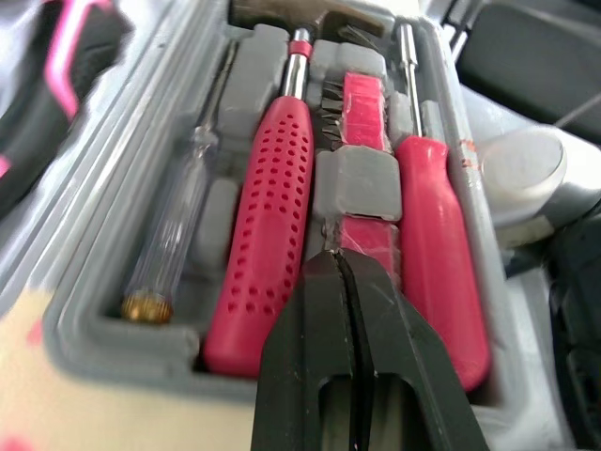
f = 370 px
How much more distant from the viewpoint is the point at [185, 55] than the red screwdriver seen at [438, 244]? Report lengths in mm. Roughly is fine. Answer in JSON.
Answer:
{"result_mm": 29}
camera to the hammer seen at [271, 235] distance pls
Report lengths in mm. Roughly is fine. Answer in JSON.
Answer:
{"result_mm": 103}
Could you check which is nearer to the camera, the point at [152, 308] or the point at [299, 199]? Answer in JSON.
Answer:
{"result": "point at [152, 308]"}
What's the camera's distance to the point at [499, 269]? Report lengths in mm. Roughly is fine. Answer in JSON.
Answer:
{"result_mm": 104}
